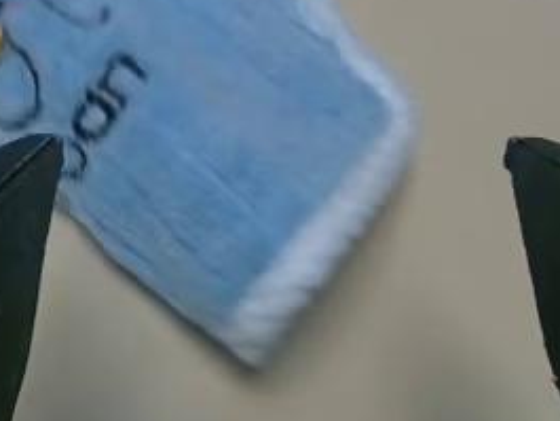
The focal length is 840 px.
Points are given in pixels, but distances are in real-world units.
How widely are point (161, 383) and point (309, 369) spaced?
3.2 centimetres

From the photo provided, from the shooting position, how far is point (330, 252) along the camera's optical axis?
192 millimetres

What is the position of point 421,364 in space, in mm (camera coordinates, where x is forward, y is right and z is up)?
(194, 31, -33)

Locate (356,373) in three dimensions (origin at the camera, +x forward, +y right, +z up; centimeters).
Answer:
(18.6, 1.6, -3.4)

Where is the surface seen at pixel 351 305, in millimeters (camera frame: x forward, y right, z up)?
(194, 16, -21)

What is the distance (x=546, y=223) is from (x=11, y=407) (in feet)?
0.240

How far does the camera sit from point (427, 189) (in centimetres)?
21.8

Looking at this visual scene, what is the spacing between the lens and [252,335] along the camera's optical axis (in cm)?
17.7

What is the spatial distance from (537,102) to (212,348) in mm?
128

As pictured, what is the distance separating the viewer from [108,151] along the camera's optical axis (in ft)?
0.610

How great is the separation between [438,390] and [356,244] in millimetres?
36

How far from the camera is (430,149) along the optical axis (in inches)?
8.85

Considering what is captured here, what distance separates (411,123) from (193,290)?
0.263 ft

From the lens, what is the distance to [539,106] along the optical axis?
248 millimetres

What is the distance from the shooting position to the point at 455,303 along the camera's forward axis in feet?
0.672

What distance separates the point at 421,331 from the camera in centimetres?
19.8

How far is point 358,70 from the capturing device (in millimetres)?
218
